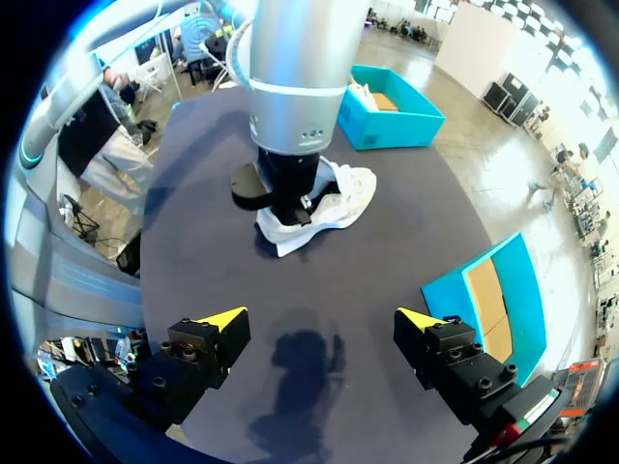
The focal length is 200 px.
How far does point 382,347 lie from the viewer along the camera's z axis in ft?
1.173

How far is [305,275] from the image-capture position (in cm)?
40.1

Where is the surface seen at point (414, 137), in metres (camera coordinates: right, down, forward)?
(0.289, -0.317, 0.543)

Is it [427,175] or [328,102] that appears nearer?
[328,102]

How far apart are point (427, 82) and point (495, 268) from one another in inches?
163.54

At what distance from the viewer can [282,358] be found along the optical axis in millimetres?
334

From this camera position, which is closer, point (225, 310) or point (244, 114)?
point (225, 310)

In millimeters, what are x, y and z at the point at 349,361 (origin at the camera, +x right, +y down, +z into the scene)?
(52, 241, 343)

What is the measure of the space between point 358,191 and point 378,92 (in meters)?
0.644

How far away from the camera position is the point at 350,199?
1.319ft

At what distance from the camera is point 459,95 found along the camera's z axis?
9.299 ft

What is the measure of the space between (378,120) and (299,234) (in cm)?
35.9

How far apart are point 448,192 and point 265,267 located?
1.826 feet

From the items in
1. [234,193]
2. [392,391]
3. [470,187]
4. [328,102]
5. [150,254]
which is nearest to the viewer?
[328,102]

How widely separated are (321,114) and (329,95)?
0.021 metres

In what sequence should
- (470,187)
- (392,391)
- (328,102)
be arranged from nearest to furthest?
(328,102) < (392,391) < (470,187)

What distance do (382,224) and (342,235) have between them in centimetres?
10.1

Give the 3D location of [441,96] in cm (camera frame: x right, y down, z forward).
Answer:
(214.2, -256.4, 254.9)

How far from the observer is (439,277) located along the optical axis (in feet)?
1.395

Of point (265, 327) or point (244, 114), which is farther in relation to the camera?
point (244, 114)

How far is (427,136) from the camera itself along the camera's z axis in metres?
0.549

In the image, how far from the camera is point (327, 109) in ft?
0.541

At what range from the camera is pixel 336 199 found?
36.6 cm
